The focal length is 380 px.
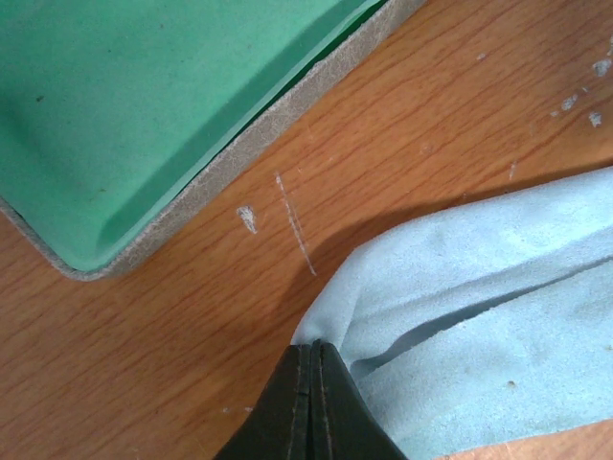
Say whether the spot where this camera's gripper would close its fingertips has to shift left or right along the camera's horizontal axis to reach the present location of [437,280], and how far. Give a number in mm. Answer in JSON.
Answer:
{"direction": "right", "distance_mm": 35}

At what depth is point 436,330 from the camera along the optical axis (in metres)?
0.099

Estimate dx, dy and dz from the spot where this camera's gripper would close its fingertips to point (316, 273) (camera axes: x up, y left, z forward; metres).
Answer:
(0.023, -0.002, 0.007)

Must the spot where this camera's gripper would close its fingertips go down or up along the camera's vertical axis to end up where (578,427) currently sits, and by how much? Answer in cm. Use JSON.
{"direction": "down", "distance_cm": 1.8}

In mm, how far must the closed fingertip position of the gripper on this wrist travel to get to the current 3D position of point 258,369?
14

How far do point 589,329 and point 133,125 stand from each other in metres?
0.135

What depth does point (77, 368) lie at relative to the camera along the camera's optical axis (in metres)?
0.097

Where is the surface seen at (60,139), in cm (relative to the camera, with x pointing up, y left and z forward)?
(2.5, 6.7, 10.2)

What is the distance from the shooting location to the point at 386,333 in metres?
0.098

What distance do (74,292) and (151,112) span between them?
5.3 centimetres

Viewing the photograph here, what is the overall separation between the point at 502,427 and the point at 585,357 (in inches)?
1.13

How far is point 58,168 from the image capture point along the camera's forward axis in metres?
0.101

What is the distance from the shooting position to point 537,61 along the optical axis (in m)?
0.112

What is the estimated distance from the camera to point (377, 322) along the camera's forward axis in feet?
0.323

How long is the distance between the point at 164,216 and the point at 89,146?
3.7cm

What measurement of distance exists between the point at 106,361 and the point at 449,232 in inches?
3.80

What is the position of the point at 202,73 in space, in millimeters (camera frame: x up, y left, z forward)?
(45, 29, 106)

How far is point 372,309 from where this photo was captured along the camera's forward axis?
0.323 ft

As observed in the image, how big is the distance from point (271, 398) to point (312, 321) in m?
0.031

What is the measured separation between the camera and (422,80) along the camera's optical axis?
0.359 feet

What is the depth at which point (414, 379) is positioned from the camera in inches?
3.74

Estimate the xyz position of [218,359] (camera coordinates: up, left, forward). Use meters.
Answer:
(-0.034, 0.022, 0.099)
